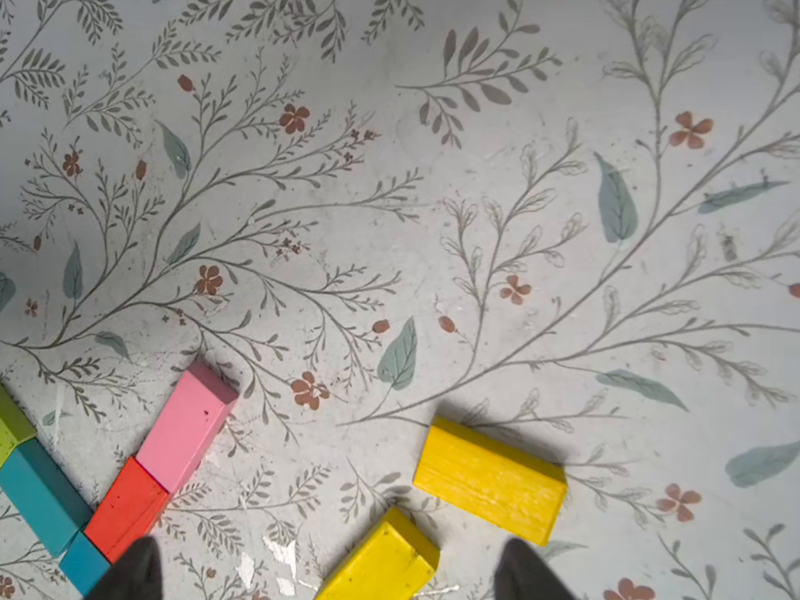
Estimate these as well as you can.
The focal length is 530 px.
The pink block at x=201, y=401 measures 3.1 cm across.
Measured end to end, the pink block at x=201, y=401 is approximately 6.4 cm.
